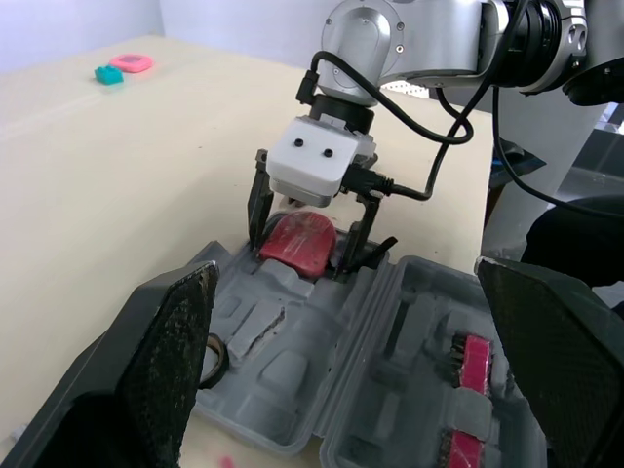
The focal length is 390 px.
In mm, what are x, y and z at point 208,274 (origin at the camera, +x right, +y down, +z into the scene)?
(-26, 10, 94)

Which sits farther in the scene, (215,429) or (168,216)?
(168,216)

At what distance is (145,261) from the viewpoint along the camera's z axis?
33.0 centimetres

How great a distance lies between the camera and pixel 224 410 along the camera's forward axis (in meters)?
0.24

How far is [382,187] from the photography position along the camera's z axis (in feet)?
0.90

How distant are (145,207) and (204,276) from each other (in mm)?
333

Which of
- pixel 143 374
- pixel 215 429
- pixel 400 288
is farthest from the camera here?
pixel 400 288

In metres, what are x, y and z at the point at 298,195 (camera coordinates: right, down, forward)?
(-0.010, -0.026, 0.257)

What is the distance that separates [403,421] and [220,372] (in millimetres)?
120

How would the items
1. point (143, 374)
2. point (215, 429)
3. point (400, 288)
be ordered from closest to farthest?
point (143, 374) → point (215, 429) → point (400, 288)

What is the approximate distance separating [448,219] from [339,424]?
26.0 centimetres

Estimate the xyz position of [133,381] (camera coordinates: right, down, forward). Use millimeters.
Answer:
(-28, 23, 58)

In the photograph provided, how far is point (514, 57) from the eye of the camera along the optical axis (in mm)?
253

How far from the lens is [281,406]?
0.24m

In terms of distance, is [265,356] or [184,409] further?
[265,356]

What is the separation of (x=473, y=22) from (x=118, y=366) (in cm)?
26.8

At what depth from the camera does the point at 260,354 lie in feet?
0.88

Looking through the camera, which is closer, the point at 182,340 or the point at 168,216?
the point at 182,340

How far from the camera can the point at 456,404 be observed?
23.7 centimetres

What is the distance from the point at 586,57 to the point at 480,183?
22.7 cm

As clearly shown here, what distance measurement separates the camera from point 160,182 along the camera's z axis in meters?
0.42

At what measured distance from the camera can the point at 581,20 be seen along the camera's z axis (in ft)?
0.81

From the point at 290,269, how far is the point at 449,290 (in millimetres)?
136
